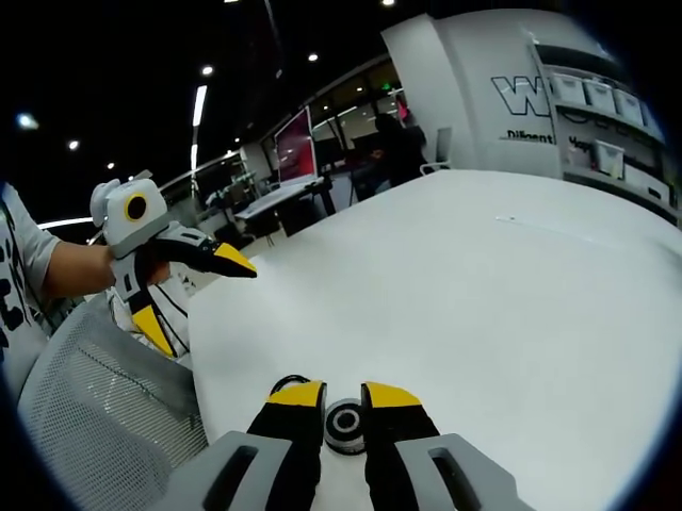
From this vantage point, how far off is point column 427, row 378?
Answer:
16.3 cm
What's the camera depth reading for point column 259, row 323?
Answer:
29.6 cm
camera distance: point column 196, row 360 less than point column 303, row 252? Answer yes or no.
Answer:
Yes
Looking at this photo, what's the depth of point column 287, row 269?
Answer:
41.5 cm
Depth check: is point column 303, row 174 in front of point column 308, row 117 from the camera's point of view? Answer yes or no.
Answer:
No
How much is the distance from point column 427, row 378 to point column 308, row 117?
Answer:
67.8 cm
